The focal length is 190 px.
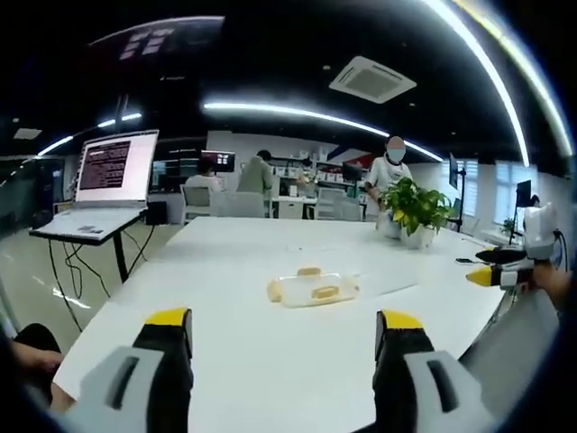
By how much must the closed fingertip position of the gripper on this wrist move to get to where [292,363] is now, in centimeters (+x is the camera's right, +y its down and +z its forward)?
(1.2, 13.9, 8.2)

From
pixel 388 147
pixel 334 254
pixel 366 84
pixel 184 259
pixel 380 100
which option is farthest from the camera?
pixel 380 100

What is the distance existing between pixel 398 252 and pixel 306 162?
17.354 ft

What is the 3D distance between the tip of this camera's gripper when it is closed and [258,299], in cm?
26.5

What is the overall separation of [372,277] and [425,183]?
6307 millimetres

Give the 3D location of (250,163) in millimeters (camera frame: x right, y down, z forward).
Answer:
(-546, -913, 2766)

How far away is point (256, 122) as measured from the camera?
16.736ft

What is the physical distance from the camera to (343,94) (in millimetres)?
2978

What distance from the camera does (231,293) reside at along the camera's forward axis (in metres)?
0.37

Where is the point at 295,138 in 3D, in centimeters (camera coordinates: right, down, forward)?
(28.9, -264.4, 548.5)

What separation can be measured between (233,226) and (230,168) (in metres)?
2.91

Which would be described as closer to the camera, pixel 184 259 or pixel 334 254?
pixel 184 259

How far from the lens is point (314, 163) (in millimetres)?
5636

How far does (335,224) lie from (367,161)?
5314 mm

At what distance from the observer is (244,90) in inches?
124.33

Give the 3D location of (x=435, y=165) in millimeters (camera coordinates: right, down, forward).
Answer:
(4886, -1905, 4579)

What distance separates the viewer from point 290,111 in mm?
4046

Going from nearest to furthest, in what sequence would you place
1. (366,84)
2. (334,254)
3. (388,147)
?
1. (334,254)
2. (388,147)
3. (366,84)

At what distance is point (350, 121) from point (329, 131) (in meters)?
1.23

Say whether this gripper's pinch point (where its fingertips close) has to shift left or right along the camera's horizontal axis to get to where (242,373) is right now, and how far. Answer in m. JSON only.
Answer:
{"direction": "left", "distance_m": 0.053}

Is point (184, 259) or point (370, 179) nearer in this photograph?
point (184, 259)

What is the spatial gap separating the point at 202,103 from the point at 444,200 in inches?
192.40

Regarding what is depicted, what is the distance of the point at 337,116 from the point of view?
4.06 m

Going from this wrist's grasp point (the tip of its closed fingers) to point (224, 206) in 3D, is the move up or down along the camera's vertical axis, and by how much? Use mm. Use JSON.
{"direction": "up", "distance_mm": 194}

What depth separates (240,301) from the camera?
13.72 inches

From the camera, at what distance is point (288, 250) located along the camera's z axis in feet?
2.22

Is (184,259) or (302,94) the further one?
(302,94)
